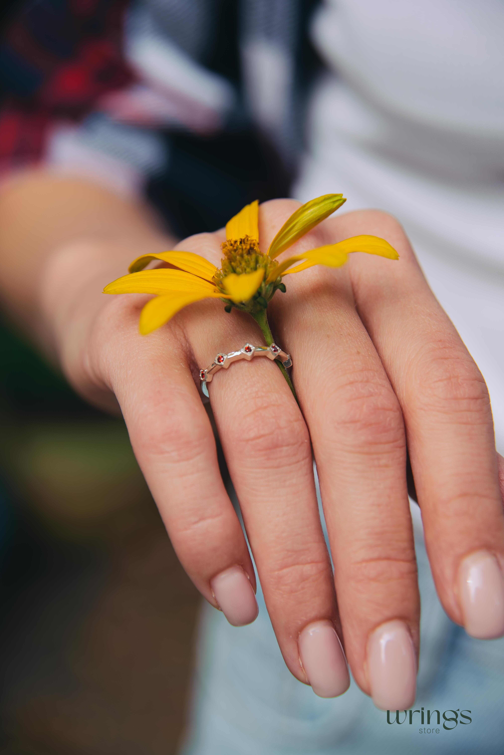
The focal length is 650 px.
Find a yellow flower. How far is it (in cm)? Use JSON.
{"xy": [240, 266], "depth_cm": 15.4}
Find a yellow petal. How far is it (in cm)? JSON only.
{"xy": [341, 252], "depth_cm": 13.2}
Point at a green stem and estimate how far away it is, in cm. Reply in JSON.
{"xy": [269, 340], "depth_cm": 15.0}
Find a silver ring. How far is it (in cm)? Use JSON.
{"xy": [242, 355], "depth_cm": 14.7}
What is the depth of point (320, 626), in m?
0.141
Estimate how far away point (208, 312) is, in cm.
15.8
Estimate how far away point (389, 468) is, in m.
0.140
